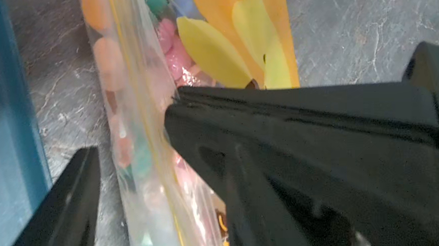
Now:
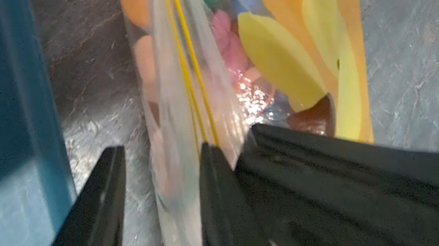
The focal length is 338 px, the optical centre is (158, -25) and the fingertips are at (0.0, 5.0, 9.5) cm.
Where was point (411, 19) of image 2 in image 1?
[341, 24]
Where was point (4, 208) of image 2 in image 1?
out of view
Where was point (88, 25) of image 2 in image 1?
[57, 33]
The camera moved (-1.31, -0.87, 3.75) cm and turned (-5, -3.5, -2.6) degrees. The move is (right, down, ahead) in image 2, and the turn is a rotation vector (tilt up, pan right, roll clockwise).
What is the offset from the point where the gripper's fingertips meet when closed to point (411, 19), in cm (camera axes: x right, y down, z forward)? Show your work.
Same point in image 1: (341, 24)
Lens distortion: small
With the camera's turn undone = (341, 24) rotated by (5, 3.5, 2.6) degrees = (365, 4)
Shift in x = 365 - 411 = -46 px
Pixels from centre = 365 - 158 = 207 px
Depth = (focal length × move right - pixels from centre × move ahead) / shift = (338 × (-1.31) - 207 × 3.75) / (-46) = (-442.78 - 776.25) / (-46) = -1219.03 / (-46) = 26.5 cm
Right of the camera ≈ 19.8 cm
Down from the camera ≈ 3.2 cm
Offset = (right, down, depth) - fingertips = (19.8, 3.2, 26.5) - (0.0, 5.0, 9.5) = (19.8, -1.8, 17.0) cm
Between the fingers? no
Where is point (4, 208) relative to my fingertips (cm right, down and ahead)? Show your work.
Same point in image 1: out of view, so can't triangulate
Depth ≈ 11.6 cm
Right of the camera ≈ -5.3 cm
Down from the camera ≈ 7.5 cm
Offset = (right, down, depth) - fingertips = (-5.3, 7.5, 11.6) - (0.0, 5.0, 9.5) = (-5.3, 2.5, 2.1) cm
Between the fingers? no
